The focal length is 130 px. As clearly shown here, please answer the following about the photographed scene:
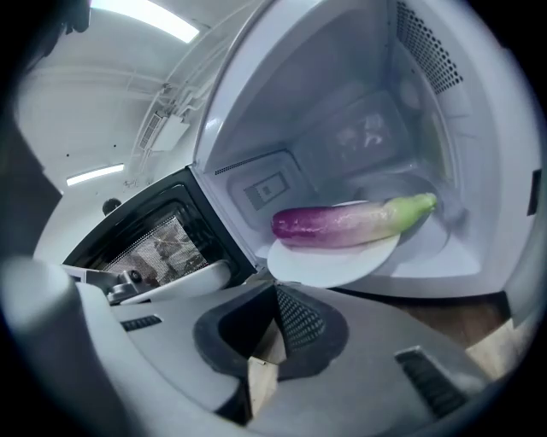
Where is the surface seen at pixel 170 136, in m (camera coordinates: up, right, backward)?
(1.645, -2.159, -1.988)

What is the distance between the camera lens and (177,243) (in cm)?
19.1

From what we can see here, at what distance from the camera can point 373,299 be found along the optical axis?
0.326 ft

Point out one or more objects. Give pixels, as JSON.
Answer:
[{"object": "white plate", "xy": [330, 263]}]

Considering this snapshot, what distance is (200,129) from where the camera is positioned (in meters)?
0.127

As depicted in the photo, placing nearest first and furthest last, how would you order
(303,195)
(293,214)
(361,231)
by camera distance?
(361,231) < (293,214) < (303,195)

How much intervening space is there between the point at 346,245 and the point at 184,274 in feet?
0.855

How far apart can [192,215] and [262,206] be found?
146 millimetres

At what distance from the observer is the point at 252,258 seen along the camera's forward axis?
0.238 metres

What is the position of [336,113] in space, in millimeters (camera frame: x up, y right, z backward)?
(225, 135, -221)

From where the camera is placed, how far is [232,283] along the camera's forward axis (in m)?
0.219

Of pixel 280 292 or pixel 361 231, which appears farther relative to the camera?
pixel 361 231

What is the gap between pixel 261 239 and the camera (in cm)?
24.5

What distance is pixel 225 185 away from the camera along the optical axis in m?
0.218

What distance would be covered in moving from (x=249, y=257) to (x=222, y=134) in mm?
204

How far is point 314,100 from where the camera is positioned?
0.181 metres

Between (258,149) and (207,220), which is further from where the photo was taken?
(258,149)

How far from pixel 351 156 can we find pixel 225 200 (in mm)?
300
